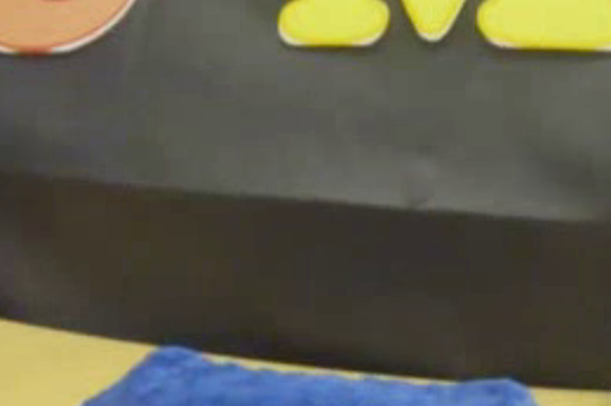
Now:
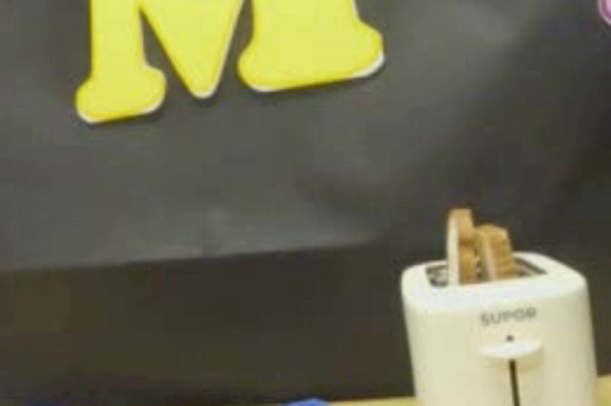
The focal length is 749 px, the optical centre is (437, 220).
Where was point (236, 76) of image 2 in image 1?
[472, 24]
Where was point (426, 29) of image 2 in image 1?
out of view
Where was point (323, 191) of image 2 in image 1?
[550, 160]
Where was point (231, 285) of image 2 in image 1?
[426, 244]
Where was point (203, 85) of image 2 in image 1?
[432, 28]
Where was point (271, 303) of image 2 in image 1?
[466, 270]
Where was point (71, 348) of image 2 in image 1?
[216, 286]
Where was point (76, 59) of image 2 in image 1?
out of view
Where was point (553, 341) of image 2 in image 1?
out of view
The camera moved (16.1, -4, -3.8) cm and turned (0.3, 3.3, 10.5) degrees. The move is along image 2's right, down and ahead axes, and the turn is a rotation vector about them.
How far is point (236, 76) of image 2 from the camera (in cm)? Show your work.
In image 1: (472, 24)
Lens distortion: too large to triangulate
Estimated depth ≈ 73.4 cm
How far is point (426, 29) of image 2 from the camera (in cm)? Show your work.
In image 1: out of view, so can't triangulate
Estimated depth ≈ 69.6 cm
